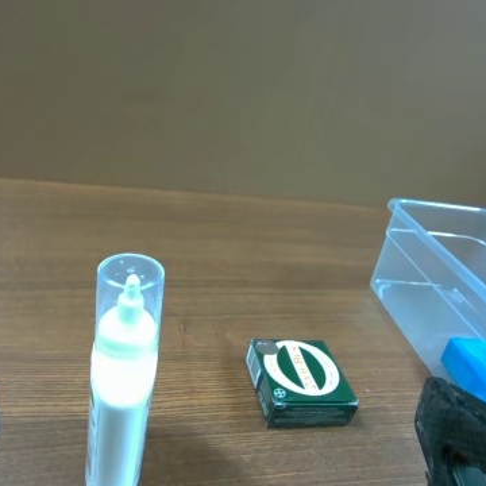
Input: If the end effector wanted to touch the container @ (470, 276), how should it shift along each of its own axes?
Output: right: 19.8 centimeters; down: 9.4 centimeters; forward: 21.4 centimeters
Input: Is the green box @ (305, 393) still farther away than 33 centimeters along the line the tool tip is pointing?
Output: no
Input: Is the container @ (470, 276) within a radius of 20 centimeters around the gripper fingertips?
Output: no
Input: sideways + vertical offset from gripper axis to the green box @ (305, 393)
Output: right: 6.7 centimeters; down: 15.2 centimeters
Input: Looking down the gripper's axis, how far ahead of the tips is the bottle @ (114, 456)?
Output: about 6.6 centimeters
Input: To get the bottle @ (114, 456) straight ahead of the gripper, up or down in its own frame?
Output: down
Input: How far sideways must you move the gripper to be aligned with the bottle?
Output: left: 4.3 centimeters
